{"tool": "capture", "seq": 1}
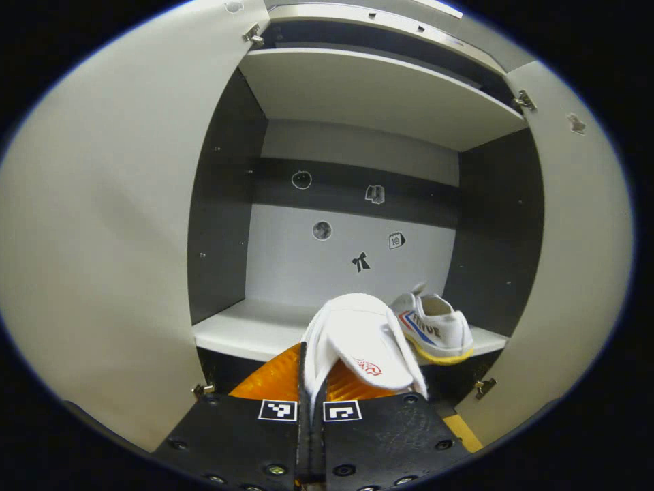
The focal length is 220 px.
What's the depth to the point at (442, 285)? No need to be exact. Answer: Somewhere near 44 centimetres.
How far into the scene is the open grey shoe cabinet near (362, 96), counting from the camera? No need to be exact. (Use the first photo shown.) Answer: Around 29 centimetres.
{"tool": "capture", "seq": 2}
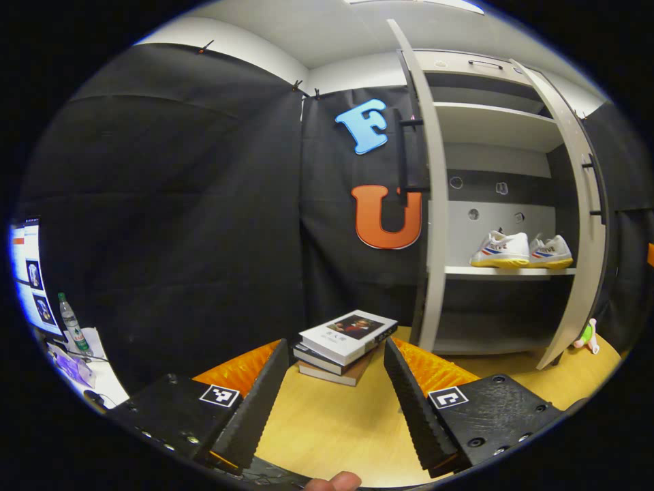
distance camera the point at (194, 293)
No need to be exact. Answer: The depth is 59 centimetres.
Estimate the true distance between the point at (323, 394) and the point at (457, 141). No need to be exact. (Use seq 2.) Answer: It's about 82 centimetres.
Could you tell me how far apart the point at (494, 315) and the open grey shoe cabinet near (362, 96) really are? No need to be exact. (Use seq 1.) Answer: I'd say 48 centimetres.
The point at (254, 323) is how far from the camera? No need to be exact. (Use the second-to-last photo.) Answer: Close to 28 centimetres.
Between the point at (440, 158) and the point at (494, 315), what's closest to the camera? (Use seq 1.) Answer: The point at (494, 315) is closer to the camera.
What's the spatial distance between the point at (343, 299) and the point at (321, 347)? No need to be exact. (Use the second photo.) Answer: About 46 centimetres apart.
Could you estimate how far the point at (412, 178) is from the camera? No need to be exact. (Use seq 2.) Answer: 79 centimetres, roughly.
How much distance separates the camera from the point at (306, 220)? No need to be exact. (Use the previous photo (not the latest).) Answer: It's 41 centimetres away.
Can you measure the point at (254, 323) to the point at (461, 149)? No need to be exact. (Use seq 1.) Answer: The distance is about 58 centimetres.
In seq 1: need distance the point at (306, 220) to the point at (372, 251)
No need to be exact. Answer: Roughly 15 centimetres.
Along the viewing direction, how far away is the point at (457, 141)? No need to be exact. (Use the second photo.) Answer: 45 centimetres or so.
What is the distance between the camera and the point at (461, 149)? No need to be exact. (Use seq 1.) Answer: The camera is 39 centimetres from the point at (461, 149).
